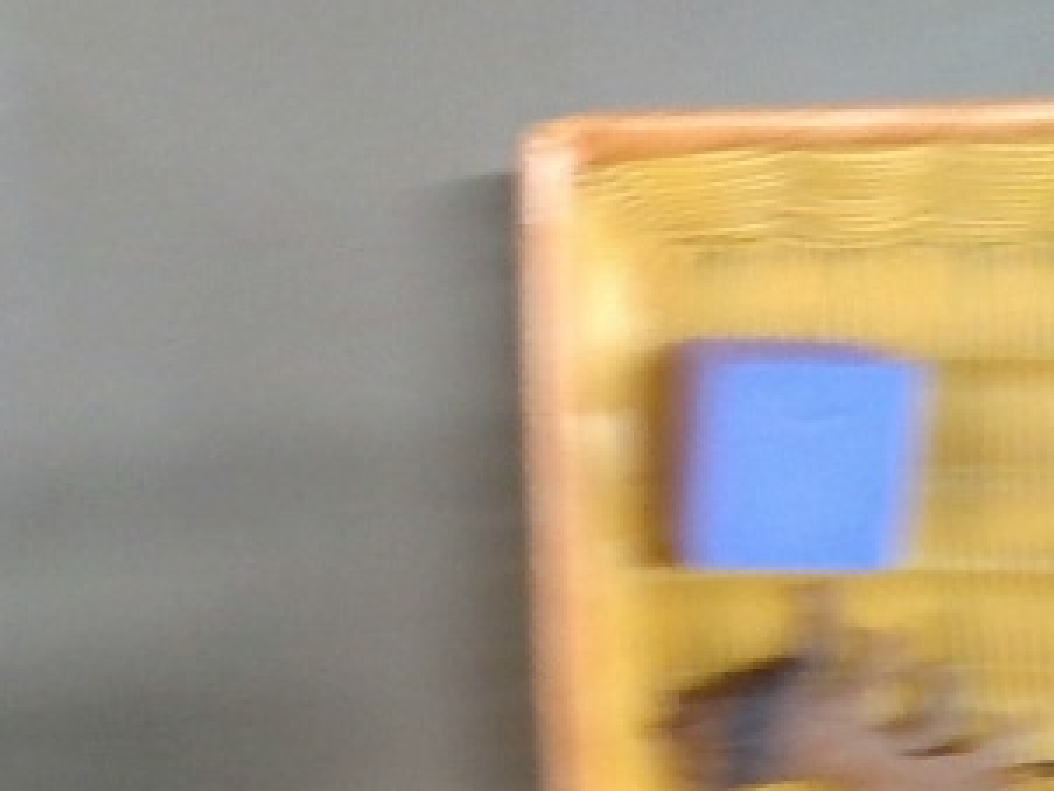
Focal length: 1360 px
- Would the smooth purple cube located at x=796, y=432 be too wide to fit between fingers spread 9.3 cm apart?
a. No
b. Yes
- a. No
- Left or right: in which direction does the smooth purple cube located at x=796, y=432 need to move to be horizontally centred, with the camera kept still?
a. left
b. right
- a. left
